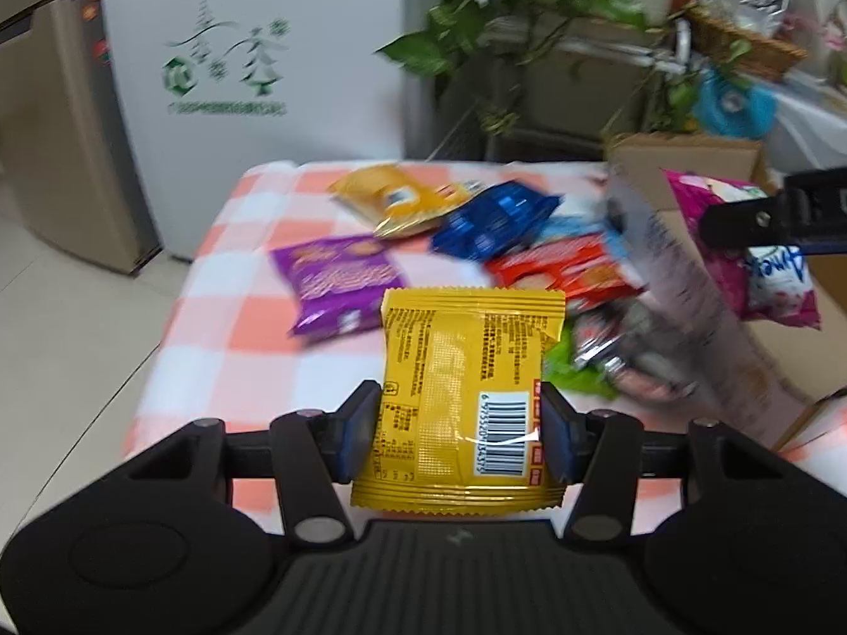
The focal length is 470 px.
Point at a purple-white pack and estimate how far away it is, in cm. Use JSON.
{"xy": [338, 278], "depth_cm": 30.1}
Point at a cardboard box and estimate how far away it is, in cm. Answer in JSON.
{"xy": [778, 381], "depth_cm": 21.5}
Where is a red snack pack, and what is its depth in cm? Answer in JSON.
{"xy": [578, 267], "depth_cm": 29.7}
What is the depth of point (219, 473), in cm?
7.6
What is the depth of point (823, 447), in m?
0.244
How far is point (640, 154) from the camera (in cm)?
39.9
